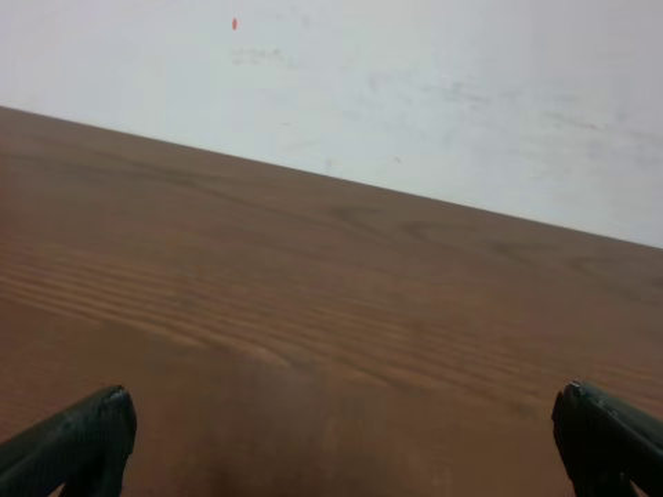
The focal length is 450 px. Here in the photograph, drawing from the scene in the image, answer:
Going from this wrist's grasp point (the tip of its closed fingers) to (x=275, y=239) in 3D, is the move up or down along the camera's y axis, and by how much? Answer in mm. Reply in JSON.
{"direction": "up", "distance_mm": 43}

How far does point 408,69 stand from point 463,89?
7.2cm

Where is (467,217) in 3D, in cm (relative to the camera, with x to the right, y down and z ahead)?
(18.0, -4.1, 58.8)

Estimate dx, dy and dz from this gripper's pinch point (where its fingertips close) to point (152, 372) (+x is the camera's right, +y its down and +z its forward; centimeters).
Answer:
(-12.0, 4.8, 20.4)

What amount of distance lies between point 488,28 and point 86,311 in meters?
0.50

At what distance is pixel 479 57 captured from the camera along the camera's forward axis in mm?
525

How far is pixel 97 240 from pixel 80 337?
0.13 m

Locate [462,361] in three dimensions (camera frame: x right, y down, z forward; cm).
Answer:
(10.5, 9.0, 35.6)

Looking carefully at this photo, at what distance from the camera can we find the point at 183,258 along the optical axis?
0.41 meters

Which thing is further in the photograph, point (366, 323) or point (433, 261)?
point (433, 261)

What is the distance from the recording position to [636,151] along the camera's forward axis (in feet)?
1.80

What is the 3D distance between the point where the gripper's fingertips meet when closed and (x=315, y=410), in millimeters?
212

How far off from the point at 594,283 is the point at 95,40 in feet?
2.23

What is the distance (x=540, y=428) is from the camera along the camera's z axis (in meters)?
0.31

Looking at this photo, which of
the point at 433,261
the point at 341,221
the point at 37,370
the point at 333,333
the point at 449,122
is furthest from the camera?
the point at 449,122

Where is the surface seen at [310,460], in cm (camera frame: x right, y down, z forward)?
(-1.2, 12.5, 26.3)

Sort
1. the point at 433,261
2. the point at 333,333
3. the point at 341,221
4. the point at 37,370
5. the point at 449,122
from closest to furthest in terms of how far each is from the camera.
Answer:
the point at 37,370
the point at 333,333
the point at 433,261
the point at 341,221
the point at 449,122

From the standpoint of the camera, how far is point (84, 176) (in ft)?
1.68

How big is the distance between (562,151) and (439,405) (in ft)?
1.34

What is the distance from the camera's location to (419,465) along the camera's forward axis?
0.890ft

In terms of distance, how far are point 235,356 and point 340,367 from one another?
2.99 inches

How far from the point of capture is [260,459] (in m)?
0.26

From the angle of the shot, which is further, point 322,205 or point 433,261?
point 322,205

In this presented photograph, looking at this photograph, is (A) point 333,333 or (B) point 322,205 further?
(B) point 322,205

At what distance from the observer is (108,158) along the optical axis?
0.56 meters

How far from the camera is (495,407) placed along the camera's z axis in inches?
12.57

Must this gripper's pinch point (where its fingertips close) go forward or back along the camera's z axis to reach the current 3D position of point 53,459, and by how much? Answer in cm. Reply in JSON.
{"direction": "back", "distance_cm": 2.3}
